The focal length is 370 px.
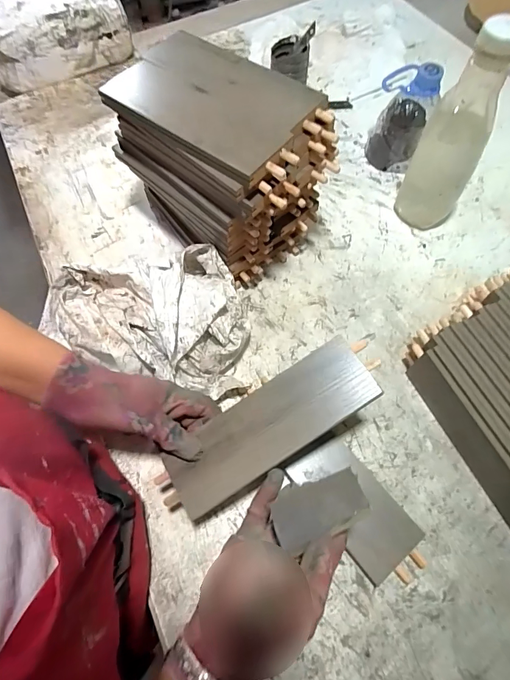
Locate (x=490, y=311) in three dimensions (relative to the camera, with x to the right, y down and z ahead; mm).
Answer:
(245, -29, 384)

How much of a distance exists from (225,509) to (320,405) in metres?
0.151

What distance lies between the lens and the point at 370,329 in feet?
1.493

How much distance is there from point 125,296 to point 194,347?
0.104 m

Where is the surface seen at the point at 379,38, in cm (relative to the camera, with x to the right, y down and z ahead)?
(22.7, -54.8, 67.0)

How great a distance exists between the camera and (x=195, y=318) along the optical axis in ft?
1.333

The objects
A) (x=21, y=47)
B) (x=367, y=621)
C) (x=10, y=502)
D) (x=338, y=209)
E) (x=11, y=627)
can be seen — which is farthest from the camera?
(x=21, y=47)

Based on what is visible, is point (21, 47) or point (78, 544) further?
point (21, 47)

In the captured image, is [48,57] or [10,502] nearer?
[10,502]

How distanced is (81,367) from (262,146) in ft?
0.824

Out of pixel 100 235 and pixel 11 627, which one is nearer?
pixel 11 627

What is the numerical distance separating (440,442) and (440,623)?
0.161 m

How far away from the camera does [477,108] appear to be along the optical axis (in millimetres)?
407

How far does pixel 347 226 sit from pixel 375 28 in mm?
442

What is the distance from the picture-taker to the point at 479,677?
1.043ft

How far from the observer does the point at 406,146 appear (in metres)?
0.544

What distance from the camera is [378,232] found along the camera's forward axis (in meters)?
0.515

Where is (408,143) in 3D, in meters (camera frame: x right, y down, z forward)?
(0.225, -0.288, 0.541)

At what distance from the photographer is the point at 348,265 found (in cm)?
49.7

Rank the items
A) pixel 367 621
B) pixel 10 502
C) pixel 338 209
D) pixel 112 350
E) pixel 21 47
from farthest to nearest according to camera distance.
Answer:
pixel 21 47, pixel 338 209, pixel 112 350, pixel 367 621, pixel 10 502

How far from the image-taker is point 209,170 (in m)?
0.347

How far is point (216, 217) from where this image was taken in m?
0.387

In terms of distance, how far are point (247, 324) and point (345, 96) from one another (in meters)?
0.476
